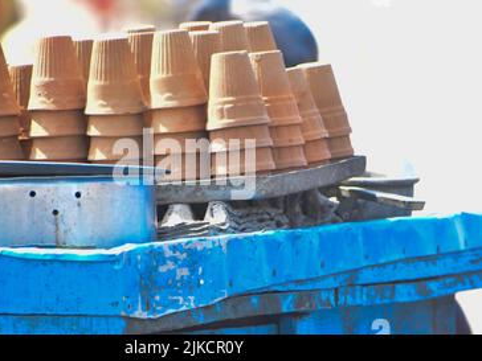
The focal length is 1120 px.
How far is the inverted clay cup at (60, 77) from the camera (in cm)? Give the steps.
Edges: (56, 35), (56, 110)
Physical span: about 22.7 cm
Apparent span = 110 - 35 = 75 px
Depth = focal length * physical span / apparent span = 1120 * 22.7 / 75 = 339.0 cm
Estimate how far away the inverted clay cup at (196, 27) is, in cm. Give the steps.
Edges: (178, 27), (210, 24)
Physical span: about 11.1 cm
Apparent span = sqrt((210 - 178)^2 + (27 - 24)^2) = 32 px
Depth = focal length * physical span / apparent span = 1120 * 11.1 / 32 = 388.5 cm
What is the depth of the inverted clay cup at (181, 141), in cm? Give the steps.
Edges: (153, 141), (206, 137)
Physical span: about 15.4 cm
Apparent span = sqrt((206 - 153)^2 + (141 - 137)^2) = 53 px
Depth = focal length * physical span / apparent span = 1120 * 15.4 / 53 = 325.4 cm
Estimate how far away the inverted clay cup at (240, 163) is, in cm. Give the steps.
Edges: (211, 165), (273, 159)
Physical span: about 17.9 cm
Apparent span = sqrt((273 - 211)^2 + (165 - 159)^2) = 62 px
Depth = focal length * physical span / apparent span = 1120 * 17.9 / 62 = 323.4 cm
